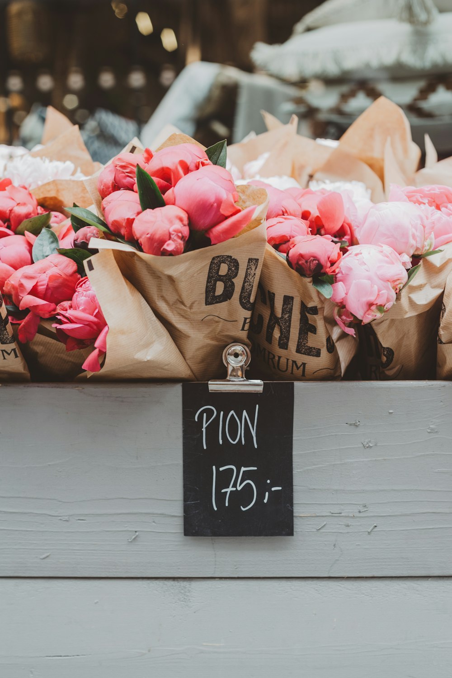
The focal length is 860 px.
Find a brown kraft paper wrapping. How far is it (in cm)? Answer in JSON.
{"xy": [295, 327], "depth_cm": 118.3}
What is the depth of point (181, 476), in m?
1.190
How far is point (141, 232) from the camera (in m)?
1.079
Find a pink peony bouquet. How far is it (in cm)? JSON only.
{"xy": [169, 200], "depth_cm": 111.0}
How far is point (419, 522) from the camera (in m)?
1.204
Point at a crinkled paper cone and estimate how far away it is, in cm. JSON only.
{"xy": [191, 297], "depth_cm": 113.7}
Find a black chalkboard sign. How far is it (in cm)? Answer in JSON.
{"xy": [237, 462], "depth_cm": 119.4}
